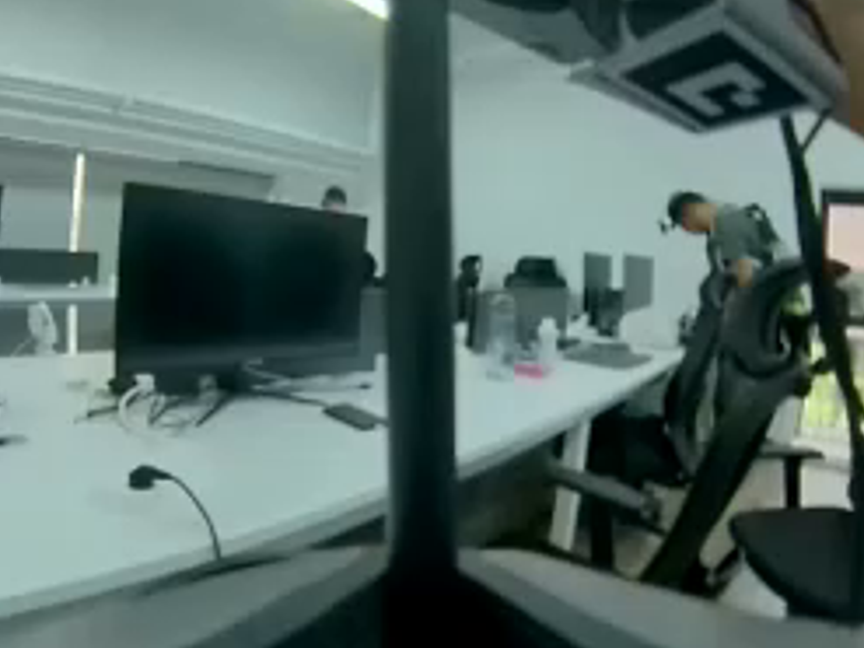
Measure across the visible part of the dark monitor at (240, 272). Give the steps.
True size ~ 37.7 cm
Endpoints: (235, 370), (244, 202)
Size in pixels = sqrt((244 - 235)**2 + (370 - 202)**2) = 168 px
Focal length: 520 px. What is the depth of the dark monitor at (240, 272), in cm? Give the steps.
Distance = focal length * true size / size in pixels = 520 * 37.7 / 168 = 116.7 cm
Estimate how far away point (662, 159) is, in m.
3.994
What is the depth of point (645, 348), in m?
2.469
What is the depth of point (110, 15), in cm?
361.3
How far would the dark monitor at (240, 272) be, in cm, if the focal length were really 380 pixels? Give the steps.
Distance = focal length * true size / size in pixels = 380 * 37.7 / 168 = 85.3 cm
